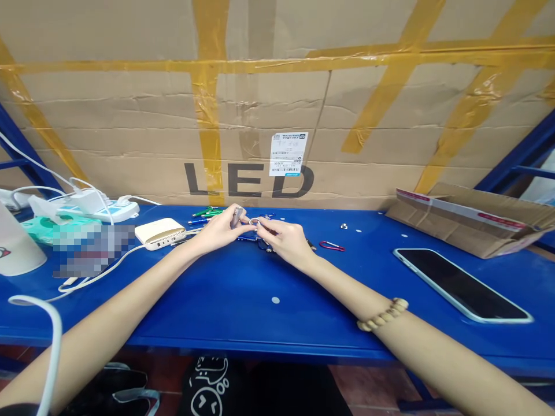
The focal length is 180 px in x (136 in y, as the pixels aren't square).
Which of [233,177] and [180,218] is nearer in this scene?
[233,177]

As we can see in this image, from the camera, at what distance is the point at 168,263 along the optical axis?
0.687 ft

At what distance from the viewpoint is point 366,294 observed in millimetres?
251

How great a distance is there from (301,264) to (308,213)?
0.887ft

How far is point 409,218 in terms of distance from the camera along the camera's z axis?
0.510 meters

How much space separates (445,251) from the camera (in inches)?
17.33

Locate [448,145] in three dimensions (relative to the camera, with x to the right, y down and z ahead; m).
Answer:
(0.356, -0.178, 0.483)

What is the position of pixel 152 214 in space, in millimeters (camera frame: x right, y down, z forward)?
(-378, 27, 490)

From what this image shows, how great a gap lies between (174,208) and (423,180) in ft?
2.247

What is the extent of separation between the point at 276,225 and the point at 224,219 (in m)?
0.085

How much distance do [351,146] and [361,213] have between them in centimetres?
24.1

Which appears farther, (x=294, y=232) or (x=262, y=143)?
(x=262, y=143)

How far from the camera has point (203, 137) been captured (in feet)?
1.269

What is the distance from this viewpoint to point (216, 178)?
461 mm

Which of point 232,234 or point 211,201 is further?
point 211,201

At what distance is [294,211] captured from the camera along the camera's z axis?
53.3 cm

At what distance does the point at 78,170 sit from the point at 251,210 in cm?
48.2

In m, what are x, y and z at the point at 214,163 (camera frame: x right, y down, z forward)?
(-0.158, -0.147, 0.434)

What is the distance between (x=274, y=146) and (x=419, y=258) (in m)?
0.451

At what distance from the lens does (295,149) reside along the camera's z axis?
434 mm

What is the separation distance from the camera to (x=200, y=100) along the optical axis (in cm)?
33.6
